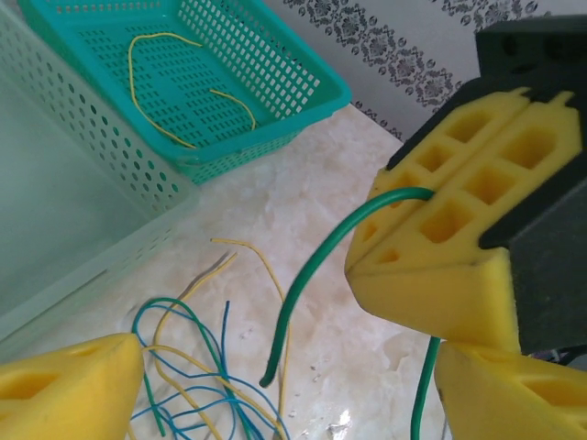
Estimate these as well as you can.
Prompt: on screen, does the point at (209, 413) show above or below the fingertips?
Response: below

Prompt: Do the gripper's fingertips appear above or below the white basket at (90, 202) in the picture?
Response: below

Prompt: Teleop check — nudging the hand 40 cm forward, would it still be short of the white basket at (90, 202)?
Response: no

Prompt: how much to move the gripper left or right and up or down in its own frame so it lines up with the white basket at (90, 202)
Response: 18.8 cm left; 5.8 cm down

